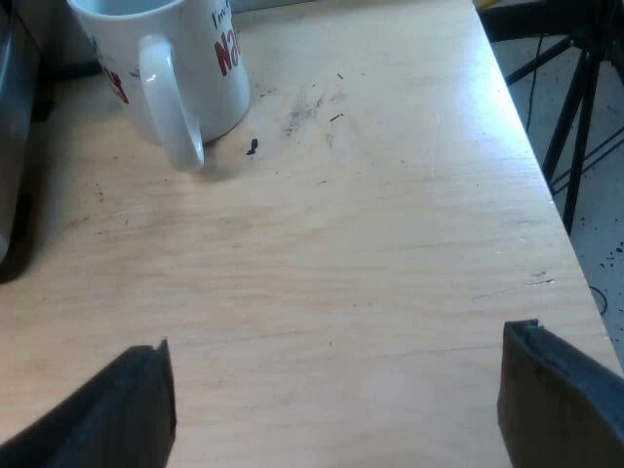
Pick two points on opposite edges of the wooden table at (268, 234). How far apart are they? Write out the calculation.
Real span ≈ 29.8 cm
Edges: (26, 234), (565, 234)
Apparent span = 565 - 26 = 539 px
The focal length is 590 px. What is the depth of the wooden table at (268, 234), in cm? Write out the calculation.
Distance = focal length · real span / apparent span = 590 · 29.8 / 539 = 32.6 cm
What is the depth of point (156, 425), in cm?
10.1
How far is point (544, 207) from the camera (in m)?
0.32
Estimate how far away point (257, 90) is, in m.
0.39
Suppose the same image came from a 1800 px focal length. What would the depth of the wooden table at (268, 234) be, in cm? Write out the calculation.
Distance = focal length · real span / apparent span = 1800 · 29.8 / 539 = 99.5 cm
